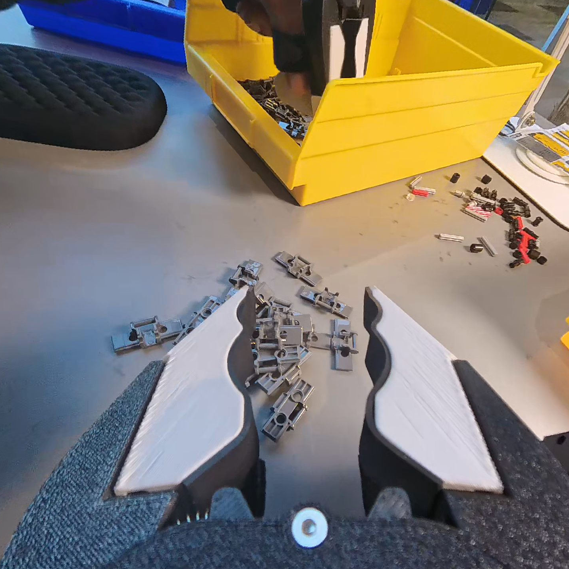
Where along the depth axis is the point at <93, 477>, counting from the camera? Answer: ~2.4 in
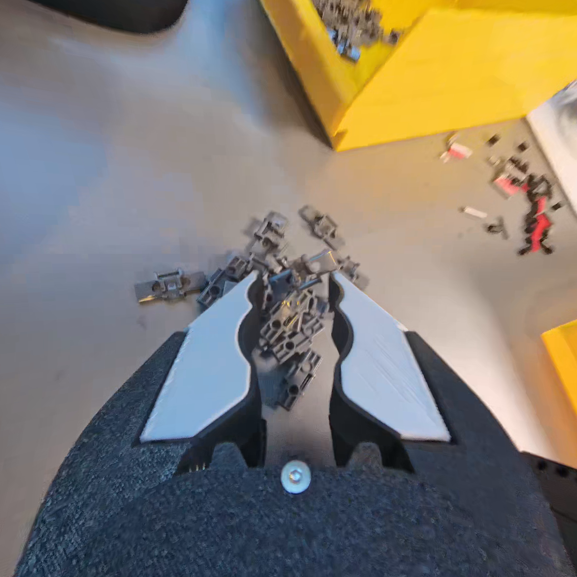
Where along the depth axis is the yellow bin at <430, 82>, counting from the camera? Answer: ~7.1 in
